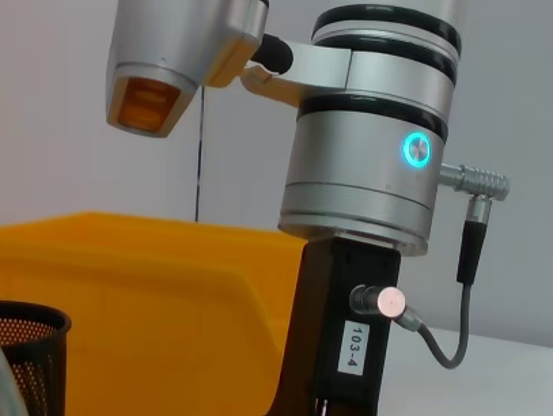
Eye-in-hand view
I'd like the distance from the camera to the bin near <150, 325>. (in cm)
45.6
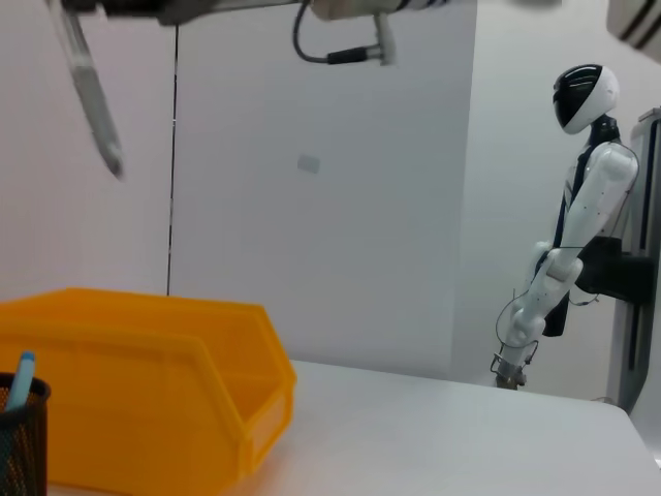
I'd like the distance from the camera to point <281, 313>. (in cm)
86.0
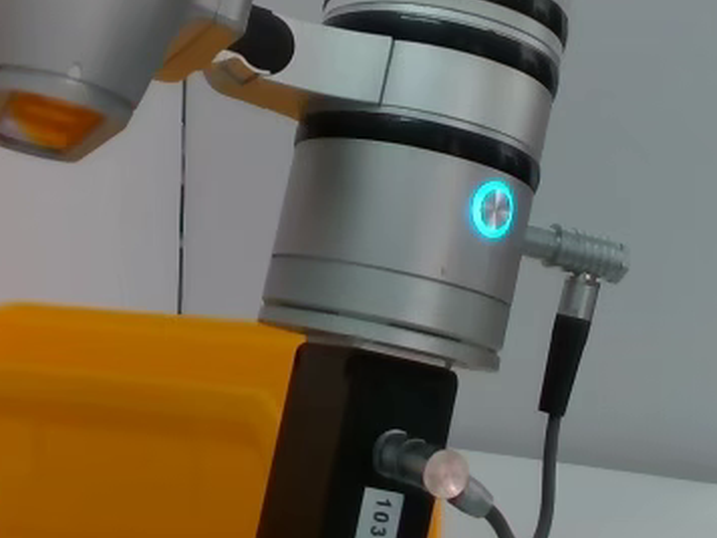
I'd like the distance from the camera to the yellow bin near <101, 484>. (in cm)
42.8
